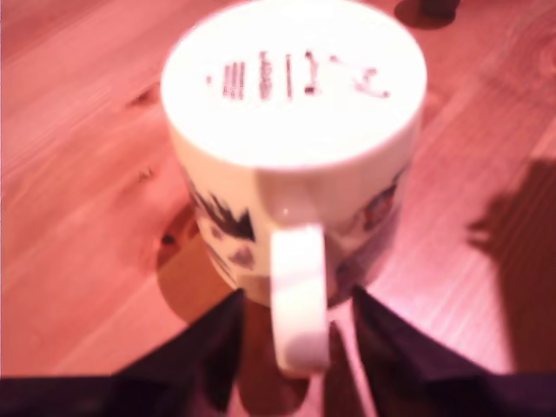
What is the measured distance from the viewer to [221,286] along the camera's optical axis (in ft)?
0.502

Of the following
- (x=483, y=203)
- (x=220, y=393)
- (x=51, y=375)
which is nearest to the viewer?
(x=220, y=393)

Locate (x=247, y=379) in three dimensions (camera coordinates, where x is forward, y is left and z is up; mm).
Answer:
(134, 14, -55)

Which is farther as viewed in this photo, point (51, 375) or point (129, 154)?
point (129, 154)

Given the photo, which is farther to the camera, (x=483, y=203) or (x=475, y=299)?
(x=483, y=203)

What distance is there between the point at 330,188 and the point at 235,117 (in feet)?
0.092

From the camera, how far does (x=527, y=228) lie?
0.528ft

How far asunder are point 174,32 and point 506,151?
0.203 metres

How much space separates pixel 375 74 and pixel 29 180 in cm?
17.0

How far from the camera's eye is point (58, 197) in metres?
0.181

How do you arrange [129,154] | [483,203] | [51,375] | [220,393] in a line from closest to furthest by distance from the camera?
[220,393]
[51,375]
[483,203]
[129,154]

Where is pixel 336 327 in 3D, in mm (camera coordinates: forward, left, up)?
(142, -18, -40)

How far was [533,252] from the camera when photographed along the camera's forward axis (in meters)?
0.155

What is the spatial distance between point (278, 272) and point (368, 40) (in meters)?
0.067

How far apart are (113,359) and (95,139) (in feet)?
0.373

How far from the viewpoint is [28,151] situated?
198 millimetres

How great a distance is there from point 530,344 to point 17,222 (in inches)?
8.27

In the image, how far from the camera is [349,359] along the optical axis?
0.136 metres

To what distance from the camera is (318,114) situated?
3.70 inches

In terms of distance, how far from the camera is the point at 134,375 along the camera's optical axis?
80 mm

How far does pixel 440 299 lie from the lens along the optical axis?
0.146 m

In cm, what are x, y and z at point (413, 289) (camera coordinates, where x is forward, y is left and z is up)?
(14.9, -4.8, -2.8)

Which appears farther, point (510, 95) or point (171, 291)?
point (510, 95)
